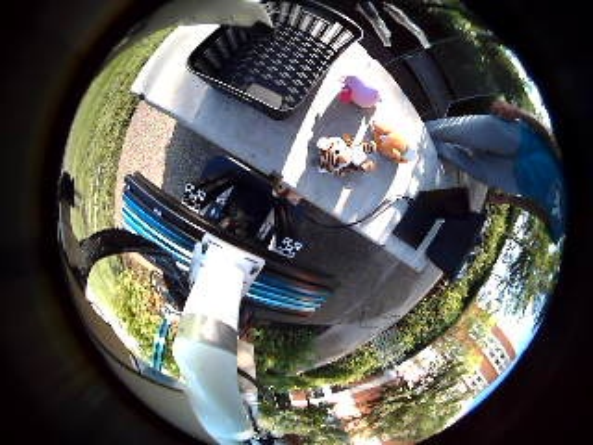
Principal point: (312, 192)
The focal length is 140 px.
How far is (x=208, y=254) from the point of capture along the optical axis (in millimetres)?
225

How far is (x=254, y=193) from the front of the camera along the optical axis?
0.574m

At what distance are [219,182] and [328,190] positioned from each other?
334 mm

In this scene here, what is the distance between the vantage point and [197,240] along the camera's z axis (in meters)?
0.217

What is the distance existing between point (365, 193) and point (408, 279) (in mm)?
2442

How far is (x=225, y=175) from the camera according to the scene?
38.4 centimetres

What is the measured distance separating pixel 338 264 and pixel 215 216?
114.8 cm

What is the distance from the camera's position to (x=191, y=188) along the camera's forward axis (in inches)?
8.99

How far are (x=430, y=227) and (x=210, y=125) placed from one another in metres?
1.182

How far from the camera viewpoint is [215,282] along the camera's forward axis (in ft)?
0.646

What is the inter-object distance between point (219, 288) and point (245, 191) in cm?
43.5

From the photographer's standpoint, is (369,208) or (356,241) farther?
(356,241)

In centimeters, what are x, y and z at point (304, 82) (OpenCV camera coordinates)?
(-1.3, -35.4, 32.0)

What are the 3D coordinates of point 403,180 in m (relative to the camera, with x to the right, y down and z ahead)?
(0.407, -0.105, 0.531)

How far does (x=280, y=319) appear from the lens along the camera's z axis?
4.635ft

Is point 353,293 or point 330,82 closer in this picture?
point 330,82

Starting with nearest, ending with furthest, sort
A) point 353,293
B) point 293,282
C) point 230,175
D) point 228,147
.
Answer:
point 293,282
point 228,147
point 230,175
point 353,293

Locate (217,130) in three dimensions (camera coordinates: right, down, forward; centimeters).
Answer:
(-25.8, -20.9, 31.9)

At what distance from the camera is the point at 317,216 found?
1.029m

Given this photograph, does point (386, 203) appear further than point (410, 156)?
Yes

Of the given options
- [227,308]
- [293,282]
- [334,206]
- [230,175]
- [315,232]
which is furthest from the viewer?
[315,232]

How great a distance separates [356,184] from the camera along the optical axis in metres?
0.483

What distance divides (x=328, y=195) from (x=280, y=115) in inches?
11.46
